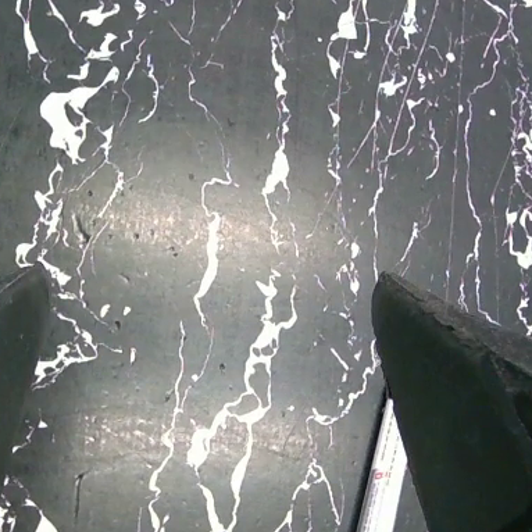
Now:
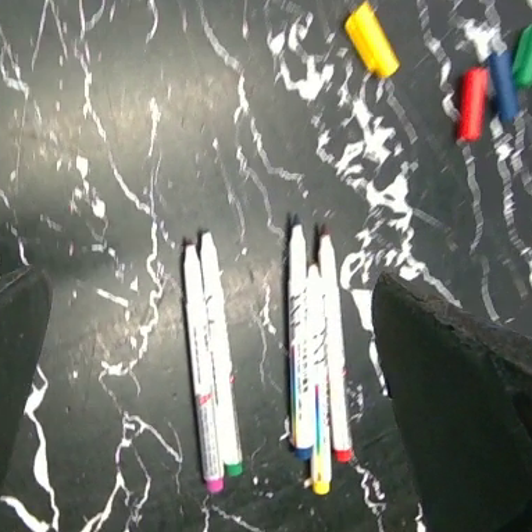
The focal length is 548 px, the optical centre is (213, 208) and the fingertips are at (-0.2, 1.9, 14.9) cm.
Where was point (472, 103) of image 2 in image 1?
out of view
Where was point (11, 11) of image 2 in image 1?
[348, 125]
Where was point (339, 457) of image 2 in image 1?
out of view
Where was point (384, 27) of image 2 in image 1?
out of view
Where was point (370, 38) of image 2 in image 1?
out of view
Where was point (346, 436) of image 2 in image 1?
out of view
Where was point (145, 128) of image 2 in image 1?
[404, 240]
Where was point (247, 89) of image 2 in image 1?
[481, 242]
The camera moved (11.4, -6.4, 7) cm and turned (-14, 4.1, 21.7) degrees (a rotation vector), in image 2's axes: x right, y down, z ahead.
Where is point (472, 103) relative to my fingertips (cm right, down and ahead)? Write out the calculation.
Same point in image 1: out of view, so can't triangulate
Estimated depth ≈ 33.0 cm
Right of the camera ≈ 15.8 cm
Down from the camera ≈ -6.4 cm
From the fingertips = (right, down, depth) - fingertips = (15.8, -6.4, 33.0) - (-0.2, 1.9, 14.9) = (16.0, -8.3, 18.1) cm
If I closed now, would that point be between the fingertips? no
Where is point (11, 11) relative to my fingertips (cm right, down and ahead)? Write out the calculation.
Same point in image 1: (348, 125)
Lens distortion: small
Without the rotation = (348, 125) rotated by (14, -4.1, -21.7) degrees = (248, -56)
Shift in x = 248 - 11 = 237 px
Pixels from centre = 248 - 213 = 35 px
Depth = (focal length × move right - pixels from centre × move ahead) / shift = (548 × 11.4 - 35 × 7) / 237 = (6247.2 - 245) / 237 = 6002.2 / 237 = 25.3 cm
Right of the camera = (x - centre x) × depth / focal length = (11 - 213) × 25.3 / 548 = -9.3 cm
Down from the camera = (y - centre y) × depth / focal length = (11 - 208) × 25.3 / 548 = -9.1 cm
From the fingertips = (right, down, depth) - fingertips = (-9.3, -9.1, 25.3) - (-0.2, 1.9, 14.9) = (-9.1, -11.0, 10.4) cm
If I closed now, would that point be between the fingertips? no
